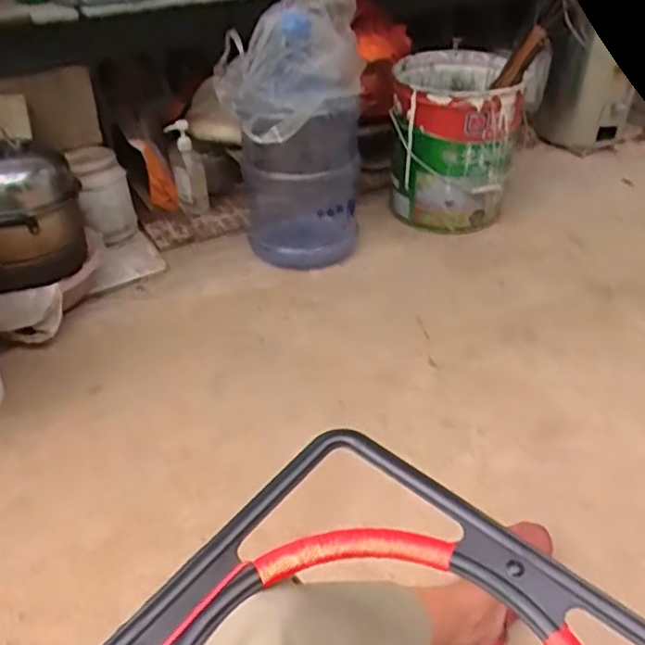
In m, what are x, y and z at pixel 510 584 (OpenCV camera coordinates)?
(0.117, 0.163, 0.395)

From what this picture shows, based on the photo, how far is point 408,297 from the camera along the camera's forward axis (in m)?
1.247

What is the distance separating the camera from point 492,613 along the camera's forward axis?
26.76 inches

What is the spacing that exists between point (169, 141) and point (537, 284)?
0.860 m

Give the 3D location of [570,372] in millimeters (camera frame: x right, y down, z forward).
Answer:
(432, 86, 1106)

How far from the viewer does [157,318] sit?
1164 mm

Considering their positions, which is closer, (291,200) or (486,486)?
(486,486)

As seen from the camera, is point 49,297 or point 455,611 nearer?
point 455,611

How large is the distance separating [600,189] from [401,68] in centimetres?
60.7

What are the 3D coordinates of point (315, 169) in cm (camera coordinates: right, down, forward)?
(-1.4, -30.2, 125.2)

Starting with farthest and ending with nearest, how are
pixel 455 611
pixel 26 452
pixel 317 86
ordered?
pixel 317 86
pixel 26 452
pixel 455 611

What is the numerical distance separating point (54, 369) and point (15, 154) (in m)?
0.404

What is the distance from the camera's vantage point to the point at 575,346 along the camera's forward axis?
45.52 inches

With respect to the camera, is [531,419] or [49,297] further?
[49,297]

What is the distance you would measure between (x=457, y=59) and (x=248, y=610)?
1.373m

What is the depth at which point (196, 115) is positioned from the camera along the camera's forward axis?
1.448 meters

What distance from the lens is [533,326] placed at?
47.08 inches

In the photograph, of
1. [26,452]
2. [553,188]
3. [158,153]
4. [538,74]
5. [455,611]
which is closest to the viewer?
[455,611]

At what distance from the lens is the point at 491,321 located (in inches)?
46.96

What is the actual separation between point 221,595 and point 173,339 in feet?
2.540

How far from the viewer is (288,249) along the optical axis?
133.3 centimetres

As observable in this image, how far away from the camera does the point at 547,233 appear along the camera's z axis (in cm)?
144.6

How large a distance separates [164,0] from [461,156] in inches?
26.96
